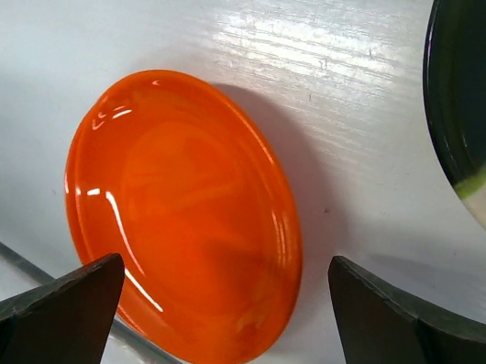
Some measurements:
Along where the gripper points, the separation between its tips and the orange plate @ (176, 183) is 55 mm.
